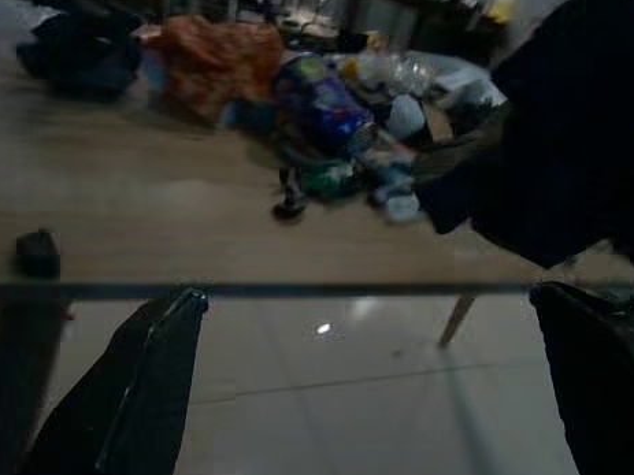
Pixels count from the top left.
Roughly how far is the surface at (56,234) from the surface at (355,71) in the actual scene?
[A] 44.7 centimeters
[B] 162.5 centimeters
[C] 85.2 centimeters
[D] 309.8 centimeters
A
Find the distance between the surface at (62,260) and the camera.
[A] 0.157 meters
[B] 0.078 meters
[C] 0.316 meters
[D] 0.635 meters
C
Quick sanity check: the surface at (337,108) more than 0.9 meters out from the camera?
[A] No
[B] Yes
A
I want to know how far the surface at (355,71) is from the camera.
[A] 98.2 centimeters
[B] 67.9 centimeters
B
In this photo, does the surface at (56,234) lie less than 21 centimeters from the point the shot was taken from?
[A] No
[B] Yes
A
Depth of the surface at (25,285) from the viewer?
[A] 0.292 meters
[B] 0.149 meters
A
